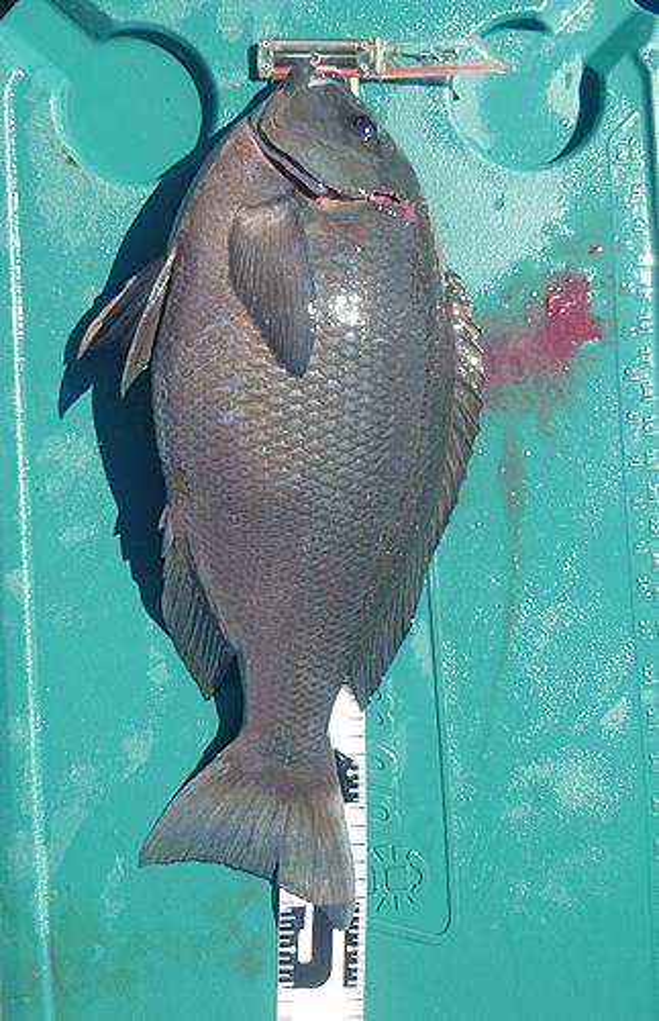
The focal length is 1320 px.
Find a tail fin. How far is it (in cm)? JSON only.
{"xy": [264, 825], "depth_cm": 77.3}
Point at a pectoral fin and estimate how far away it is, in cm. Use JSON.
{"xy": [276, 276], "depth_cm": 69.1}
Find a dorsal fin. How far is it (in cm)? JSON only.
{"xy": [445, 505], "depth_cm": 76.4}
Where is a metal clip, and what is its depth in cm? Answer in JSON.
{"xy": [380, 58], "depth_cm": 79.2}
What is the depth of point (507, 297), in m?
0.819
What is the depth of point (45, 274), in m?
0.813
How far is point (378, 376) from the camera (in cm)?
70.7
